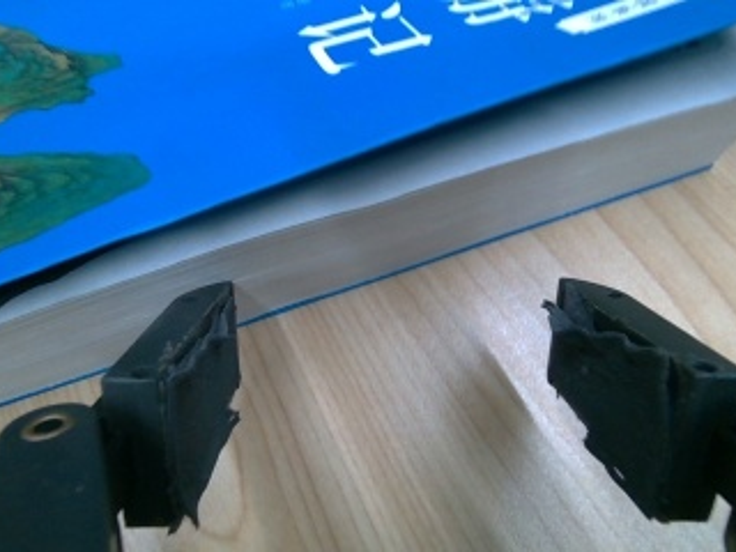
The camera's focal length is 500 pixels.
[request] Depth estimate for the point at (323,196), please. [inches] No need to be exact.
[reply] 4
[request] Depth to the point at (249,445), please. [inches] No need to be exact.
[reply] 4
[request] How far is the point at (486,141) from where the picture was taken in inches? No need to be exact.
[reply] 4
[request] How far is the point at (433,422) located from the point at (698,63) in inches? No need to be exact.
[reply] 4
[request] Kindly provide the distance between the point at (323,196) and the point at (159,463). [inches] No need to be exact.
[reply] 2
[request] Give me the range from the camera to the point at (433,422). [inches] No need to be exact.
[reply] 4
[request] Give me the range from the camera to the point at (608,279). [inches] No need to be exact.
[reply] 5
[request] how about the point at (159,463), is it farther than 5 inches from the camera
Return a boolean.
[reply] False
